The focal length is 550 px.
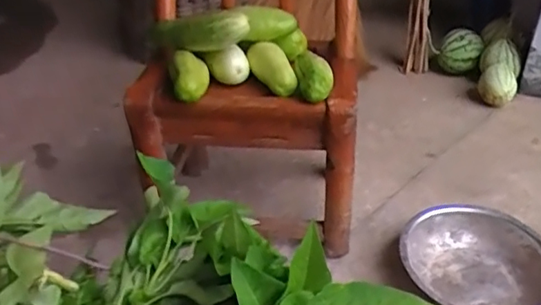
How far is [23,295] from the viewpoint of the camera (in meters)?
0.66

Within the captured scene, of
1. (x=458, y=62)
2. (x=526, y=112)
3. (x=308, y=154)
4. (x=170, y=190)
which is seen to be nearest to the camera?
(x=170, y=190)

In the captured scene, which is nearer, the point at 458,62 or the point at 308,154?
the point at 308,154

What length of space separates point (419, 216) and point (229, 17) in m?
0.51

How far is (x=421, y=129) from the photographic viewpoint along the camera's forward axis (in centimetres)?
148.7

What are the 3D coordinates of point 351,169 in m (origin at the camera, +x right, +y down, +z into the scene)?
(0.139, 0.030, 0.946)

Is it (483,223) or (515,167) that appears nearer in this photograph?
(483,223)

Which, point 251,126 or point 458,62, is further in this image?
point 458,62

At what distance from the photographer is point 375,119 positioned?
5.074 feet

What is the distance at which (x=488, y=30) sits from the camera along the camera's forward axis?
180.4 centimetres

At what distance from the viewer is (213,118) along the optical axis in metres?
0.90

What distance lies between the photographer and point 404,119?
5.078 ft

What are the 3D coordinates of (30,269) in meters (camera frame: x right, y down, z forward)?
(-0.279, 0.135, 0.641)

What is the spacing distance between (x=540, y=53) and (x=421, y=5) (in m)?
0.45

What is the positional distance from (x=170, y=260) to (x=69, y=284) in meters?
0.12

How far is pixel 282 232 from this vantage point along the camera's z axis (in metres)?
1.05

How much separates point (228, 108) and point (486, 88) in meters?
0.95

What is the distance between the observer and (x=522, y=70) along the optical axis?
1.65 metres

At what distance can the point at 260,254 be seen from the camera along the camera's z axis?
0.58 meters

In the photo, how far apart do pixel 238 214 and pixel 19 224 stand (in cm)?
28.8

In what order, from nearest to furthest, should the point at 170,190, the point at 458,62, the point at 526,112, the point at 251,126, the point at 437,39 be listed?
the point at 170,190 < the point at 251,126 < the point at 526,112 < the point at 458,62 < the point at 437,39

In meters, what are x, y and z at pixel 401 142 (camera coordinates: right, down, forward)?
(0.333, -0.025, 1.406)

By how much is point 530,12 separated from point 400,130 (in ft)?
2.14
